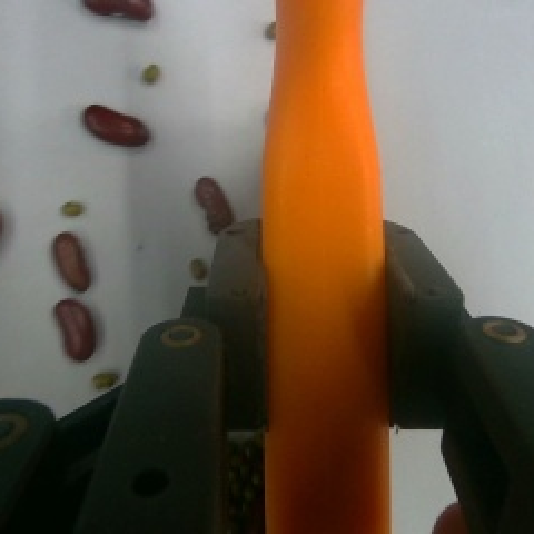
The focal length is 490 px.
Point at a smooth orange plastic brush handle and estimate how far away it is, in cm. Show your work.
Location: (323, 201)
Opposite edges: (263, 268), (384, 266)
Apparent size = √((384 - 263)² + (268 - 266)²) = 121 px
Real size ≈ 1.8 cm
Distance = focal length × real size / apparent size = 490 × 1.8 / 121 = 7.3 cm
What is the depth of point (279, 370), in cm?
7.0
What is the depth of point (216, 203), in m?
0.136
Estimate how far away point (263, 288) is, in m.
0.069
